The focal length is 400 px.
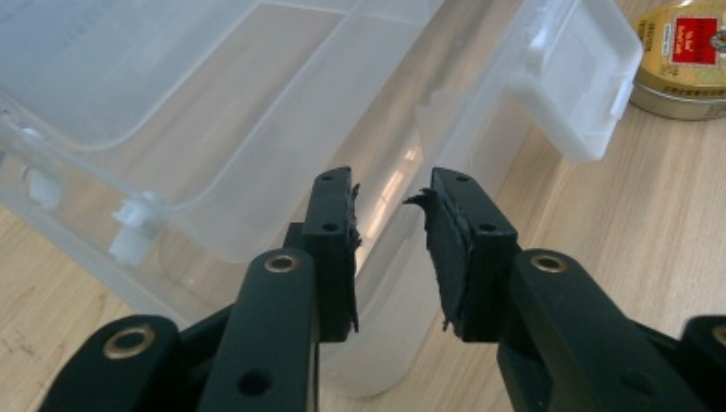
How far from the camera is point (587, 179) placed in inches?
8.11

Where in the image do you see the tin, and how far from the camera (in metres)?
(699,46), 0.205 metres

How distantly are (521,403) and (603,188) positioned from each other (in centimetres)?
16.8

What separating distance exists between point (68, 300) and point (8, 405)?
2.35 inches

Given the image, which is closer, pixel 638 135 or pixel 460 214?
pixel 460 214

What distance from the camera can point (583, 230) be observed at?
0.631 ft

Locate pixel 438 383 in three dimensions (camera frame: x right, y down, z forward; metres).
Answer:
(0.033, 0.077, 0.173)

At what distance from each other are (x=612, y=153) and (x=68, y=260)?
34.1 centimetres

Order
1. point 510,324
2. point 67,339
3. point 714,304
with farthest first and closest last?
point 67,339 → point 714,304 → point 510,324

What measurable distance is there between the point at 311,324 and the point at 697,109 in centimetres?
23.6

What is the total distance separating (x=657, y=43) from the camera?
0.21 meters

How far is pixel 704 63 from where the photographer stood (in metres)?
0.20

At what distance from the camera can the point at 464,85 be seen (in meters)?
0.26

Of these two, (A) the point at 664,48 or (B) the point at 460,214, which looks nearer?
(B) the point at 460,214

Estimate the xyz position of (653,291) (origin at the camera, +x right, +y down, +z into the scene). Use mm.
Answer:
(126, 37, 171)

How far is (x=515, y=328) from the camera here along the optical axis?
0.248ft

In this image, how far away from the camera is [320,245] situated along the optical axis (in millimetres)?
81

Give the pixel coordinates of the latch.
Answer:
[570,80]

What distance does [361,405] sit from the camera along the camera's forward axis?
17.5cm
